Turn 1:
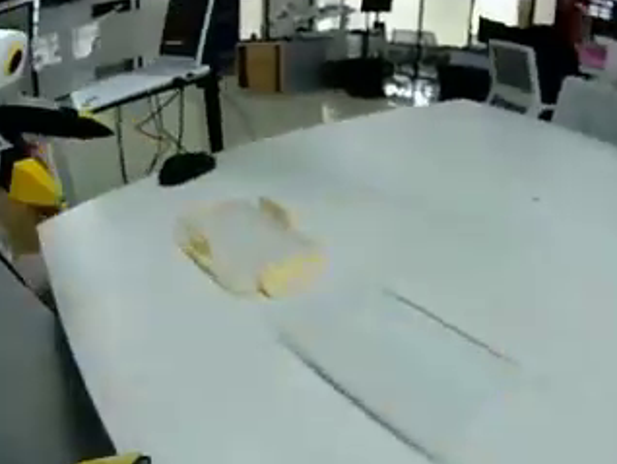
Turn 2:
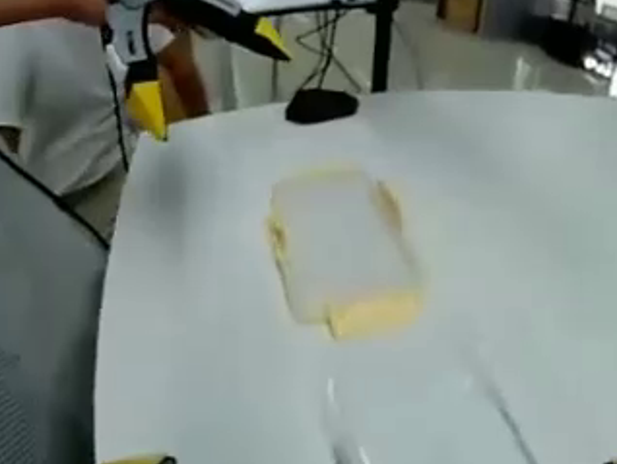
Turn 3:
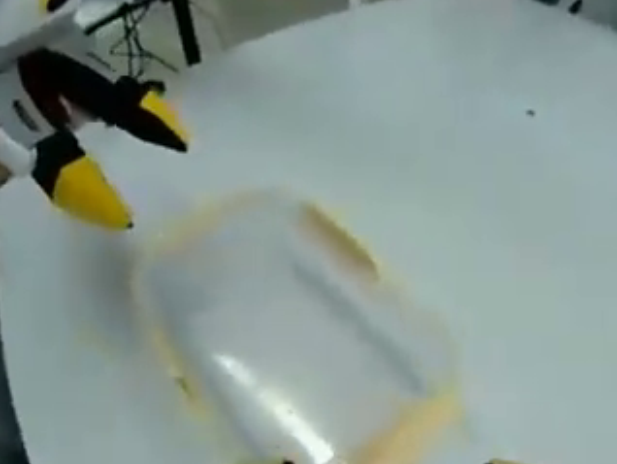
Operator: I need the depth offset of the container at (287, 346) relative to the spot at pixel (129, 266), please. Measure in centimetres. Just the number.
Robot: -7.8
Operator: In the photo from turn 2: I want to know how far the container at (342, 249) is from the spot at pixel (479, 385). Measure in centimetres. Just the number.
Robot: 15.9
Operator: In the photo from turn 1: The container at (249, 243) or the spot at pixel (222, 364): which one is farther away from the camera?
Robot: container at (249, 243)
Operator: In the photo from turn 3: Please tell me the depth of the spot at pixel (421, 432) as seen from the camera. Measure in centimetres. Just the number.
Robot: 20.3
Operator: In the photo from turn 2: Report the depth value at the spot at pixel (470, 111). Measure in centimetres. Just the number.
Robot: 57.5
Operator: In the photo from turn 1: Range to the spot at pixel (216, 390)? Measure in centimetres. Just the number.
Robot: 27.9
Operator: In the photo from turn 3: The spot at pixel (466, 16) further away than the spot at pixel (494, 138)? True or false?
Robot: true
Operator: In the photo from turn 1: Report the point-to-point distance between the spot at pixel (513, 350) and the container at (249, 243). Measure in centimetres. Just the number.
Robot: 28.9
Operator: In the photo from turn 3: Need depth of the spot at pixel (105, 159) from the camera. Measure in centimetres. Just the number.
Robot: 48.2
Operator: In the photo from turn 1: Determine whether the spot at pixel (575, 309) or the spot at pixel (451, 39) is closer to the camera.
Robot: spot at pixel (575, 309)
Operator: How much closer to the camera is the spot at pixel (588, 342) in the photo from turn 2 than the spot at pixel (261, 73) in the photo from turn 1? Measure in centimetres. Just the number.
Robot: 471.4
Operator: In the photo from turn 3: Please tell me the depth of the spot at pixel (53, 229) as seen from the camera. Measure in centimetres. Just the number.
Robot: 40.3
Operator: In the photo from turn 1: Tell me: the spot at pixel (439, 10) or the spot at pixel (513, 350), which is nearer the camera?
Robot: spot at pixel (513, 350)
